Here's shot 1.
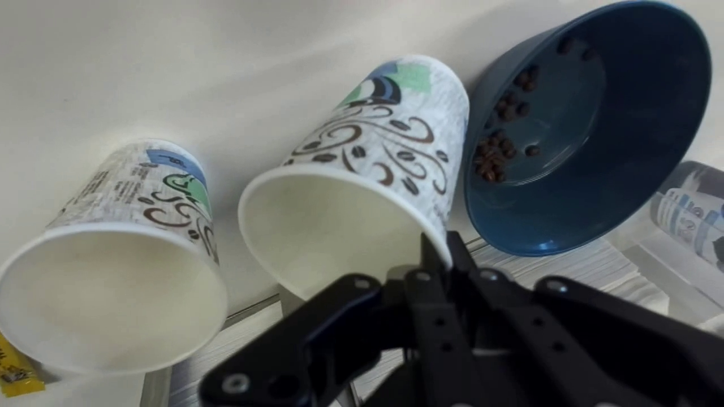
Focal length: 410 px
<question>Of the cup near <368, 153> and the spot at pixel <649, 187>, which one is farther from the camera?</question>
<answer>spot at pixel <649, 187></answer>
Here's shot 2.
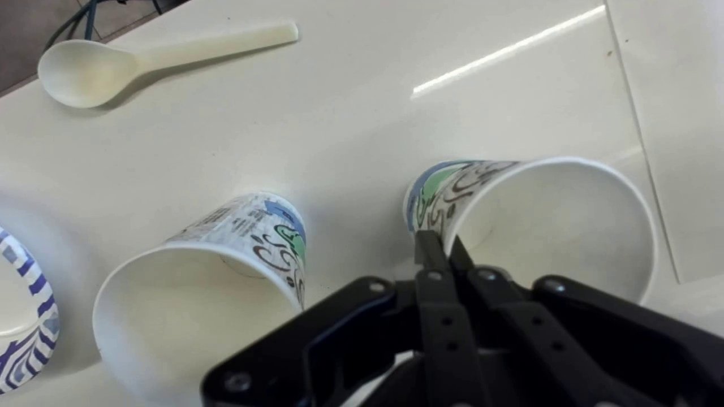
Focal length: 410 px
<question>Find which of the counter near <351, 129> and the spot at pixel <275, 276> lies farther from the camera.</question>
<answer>counter near <351, 129></answer>
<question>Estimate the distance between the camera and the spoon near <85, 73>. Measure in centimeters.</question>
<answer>23.7</answer>
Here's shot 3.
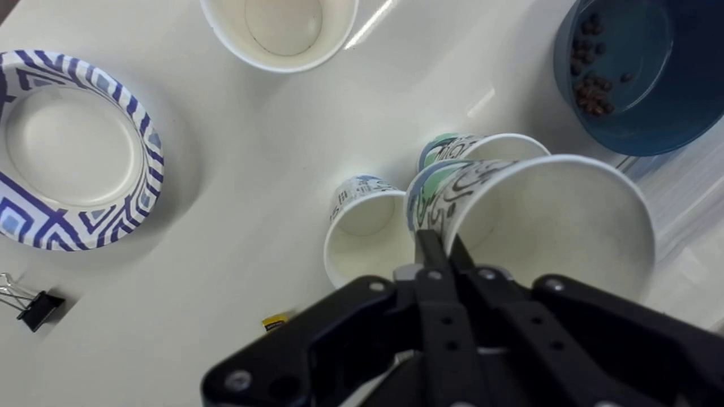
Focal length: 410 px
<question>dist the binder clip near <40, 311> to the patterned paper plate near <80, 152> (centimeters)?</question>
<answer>14.9</answer>
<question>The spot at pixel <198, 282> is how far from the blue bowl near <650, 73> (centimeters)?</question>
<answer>48.0</answer>
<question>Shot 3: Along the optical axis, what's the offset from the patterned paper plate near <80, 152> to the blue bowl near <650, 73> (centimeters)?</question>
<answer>5.9</answer>
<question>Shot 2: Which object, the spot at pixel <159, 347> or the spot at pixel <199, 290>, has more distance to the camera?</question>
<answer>spot at pixel <199, 290></answer>
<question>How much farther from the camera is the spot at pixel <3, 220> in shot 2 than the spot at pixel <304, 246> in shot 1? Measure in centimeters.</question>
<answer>8.6</answer>
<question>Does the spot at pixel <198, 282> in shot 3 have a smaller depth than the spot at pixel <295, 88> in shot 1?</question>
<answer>No</answer>
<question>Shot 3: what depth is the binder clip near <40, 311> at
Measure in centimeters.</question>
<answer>36.7</answer>
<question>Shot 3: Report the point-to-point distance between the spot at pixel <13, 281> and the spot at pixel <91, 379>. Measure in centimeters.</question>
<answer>12.0</answer>
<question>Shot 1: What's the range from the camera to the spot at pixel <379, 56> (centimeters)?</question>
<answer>26.8</answer>
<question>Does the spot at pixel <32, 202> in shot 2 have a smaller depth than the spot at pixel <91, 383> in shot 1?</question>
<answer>Yes</answer>
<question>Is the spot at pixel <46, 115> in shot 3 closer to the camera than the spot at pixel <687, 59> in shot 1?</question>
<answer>No</answer>
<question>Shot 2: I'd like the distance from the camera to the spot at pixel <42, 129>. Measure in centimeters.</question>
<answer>25.7</answer>
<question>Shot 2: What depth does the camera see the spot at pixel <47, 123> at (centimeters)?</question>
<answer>25.6</answer>
